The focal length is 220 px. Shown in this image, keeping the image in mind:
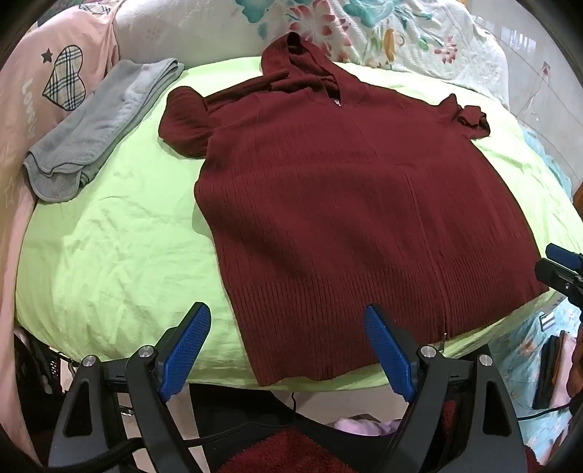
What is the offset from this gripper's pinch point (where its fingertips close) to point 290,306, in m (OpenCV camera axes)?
(0.004, 0.016, 0.048)

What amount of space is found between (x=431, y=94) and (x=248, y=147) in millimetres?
546

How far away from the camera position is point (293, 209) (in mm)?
215

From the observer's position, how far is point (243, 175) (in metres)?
0.230

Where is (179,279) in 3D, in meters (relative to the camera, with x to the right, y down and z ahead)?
(-0.108, 0.035, 0.206)

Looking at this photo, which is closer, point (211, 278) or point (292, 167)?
point (211, 278)

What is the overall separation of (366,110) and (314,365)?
435 mm

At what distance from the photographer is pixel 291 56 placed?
43.6 centimetres

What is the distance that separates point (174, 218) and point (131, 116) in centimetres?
36.1

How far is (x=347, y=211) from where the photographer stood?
215 mm

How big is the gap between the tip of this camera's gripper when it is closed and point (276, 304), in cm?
5.3

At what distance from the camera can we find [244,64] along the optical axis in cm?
46.3

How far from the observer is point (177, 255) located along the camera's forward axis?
0.218m

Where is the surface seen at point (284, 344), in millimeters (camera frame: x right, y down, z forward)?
(-2, 81, 168)

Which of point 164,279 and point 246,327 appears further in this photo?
point 164,279

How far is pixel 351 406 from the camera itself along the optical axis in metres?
0.642

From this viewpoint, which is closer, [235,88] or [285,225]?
[285,225]

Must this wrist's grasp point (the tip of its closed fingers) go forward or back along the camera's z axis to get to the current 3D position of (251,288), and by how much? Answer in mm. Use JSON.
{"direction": "forward", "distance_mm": 56}

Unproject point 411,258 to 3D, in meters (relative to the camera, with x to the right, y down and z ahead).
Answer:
(0.121, 0.014, 0.195)

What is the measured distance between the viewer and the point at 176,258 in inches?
8.54

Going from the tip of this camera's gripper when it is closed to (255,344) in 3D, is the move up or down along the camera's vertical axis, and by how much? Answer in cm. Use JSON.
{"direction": "down", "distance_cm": 4.7}

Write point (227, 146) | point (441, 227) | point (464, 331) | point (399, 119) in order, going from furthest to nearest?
point (399, 119), point (227, 146), point (441, 227), point (464, 331)

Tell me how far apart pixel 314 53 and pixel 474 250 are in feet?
1.882

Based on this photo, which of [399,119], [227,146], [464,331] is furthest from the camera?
[399,119]

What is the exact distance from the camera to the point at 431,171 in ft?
0.804

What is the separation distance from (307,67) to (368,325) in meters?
0.572

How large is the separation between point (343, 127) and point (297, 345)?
1.048 feet
